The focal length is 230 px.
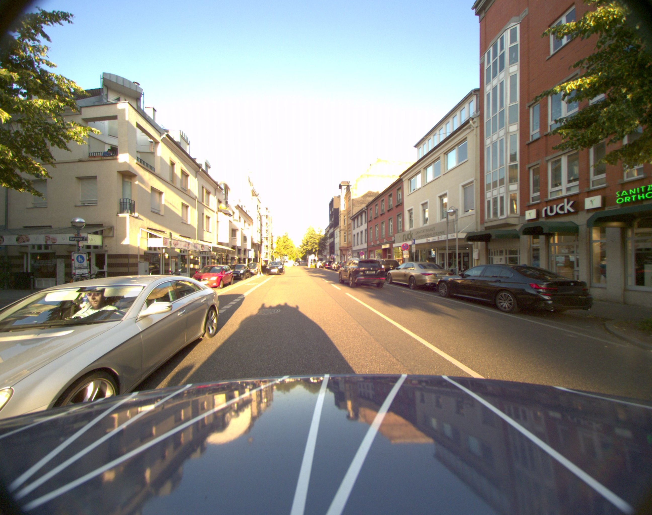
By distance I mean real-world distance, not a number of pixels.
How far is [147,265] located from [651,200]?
21207 mm

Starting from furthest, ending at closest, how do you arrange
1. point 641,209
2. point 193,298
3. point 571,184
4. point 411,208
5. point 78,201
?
point 411,208, point 78,201, point 571,184, point 641,209, point 193,298

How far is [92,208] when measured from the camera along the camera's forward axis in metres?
12.9

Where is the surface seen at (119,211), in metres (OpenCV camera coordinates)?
(-11.78, -2.73, 12.95)

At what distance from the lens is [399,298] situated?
974 cm

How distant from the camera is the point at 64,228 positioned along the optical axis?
13208mm

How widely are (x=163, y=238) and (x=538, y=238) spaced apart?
64.3ft

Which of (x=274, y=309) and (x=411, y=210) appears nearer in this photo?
(x=274, y=309)

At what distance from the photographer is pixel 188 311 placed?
152 inches

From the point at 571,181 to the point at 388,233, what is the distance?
17785 millimetres

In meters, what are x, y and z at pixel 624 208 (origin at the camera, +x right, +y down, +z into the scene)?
(9.67, -1.69, 7.44)

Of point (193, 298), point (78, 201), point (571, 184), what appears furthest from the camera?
point (78, 201)

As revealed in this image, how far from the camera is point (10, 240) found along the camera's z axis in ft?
39.8

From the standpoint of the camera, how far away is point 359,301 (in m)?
8.96

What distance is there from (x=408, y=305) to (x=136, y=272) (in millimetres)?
14950

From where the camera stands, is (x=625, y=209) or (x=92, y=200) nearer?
(x=625, y=209)

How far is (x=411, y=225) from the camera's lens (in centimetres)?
2218

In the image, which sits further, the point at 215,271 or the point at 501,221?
the point at 215,271

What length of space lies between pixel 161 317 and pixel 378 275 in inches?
380

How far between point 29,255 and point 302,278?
56.6 feet

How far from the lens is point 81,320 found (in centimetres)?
338

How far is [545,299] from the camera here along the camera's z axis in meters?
5.80

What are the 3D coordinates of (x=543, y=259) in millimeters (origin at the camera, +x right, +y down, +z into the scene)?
(9302, -42, 9868)
